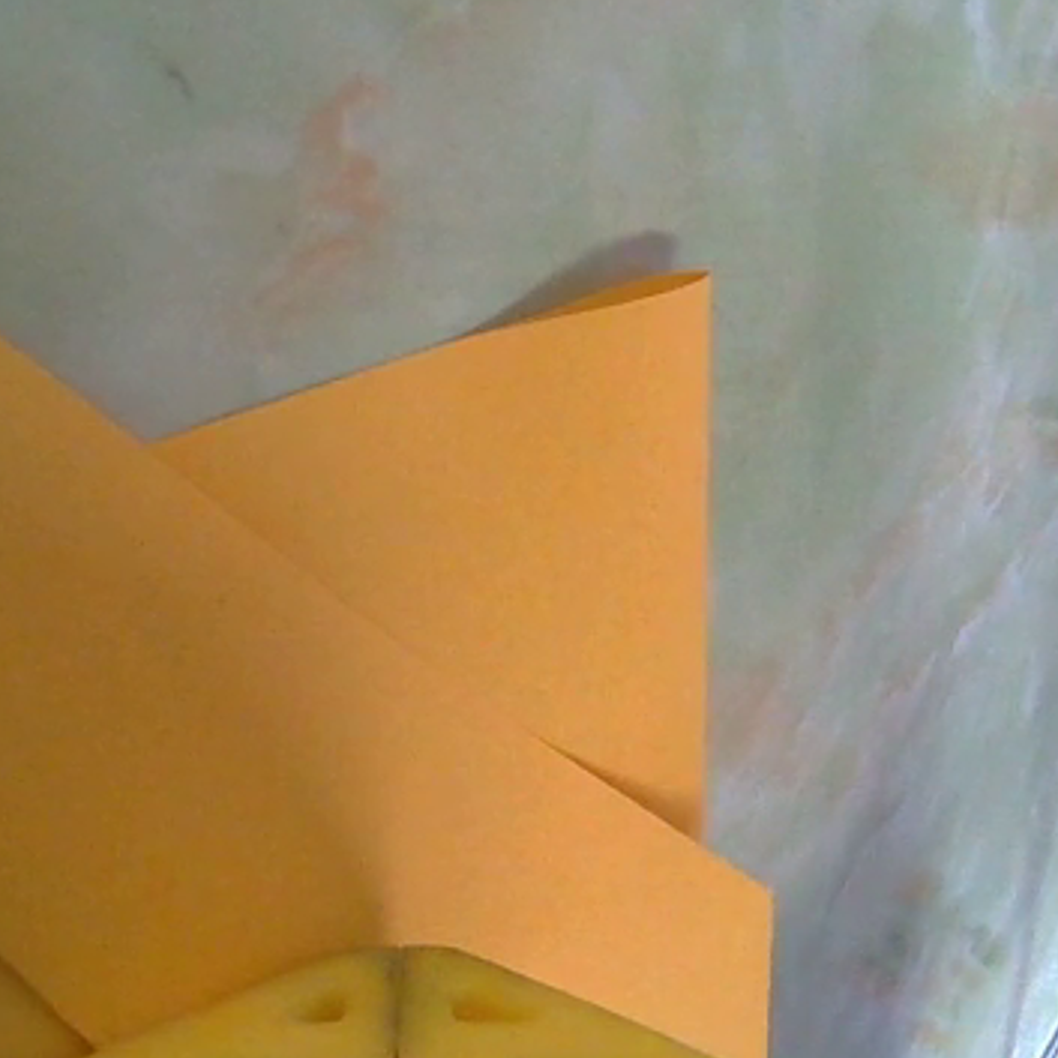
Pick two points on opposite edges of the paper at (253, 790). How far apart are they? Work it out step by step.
True span: about 3.1 cm
Edge pixels: (81, 1028), (373, 625)
Apparent span = sqrt((373 - 81)^2 + (1028 - 625)^2) = 498 px
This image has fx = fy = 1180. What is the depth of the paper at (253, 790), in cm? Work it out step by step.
Distance = focal length * true span / apparent span = 1180 * 3.1 / 498 = 7.3 cm
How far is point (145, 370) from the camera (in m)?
0.063
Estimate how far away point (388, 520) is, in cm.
7.9
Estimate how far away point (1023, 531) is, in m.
0.221
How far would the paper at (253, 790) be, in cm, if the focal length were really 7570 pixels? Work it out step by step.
Distance = focal length * true span / apparent span = 7570 * 3.1 / 498 = 47.1 cm
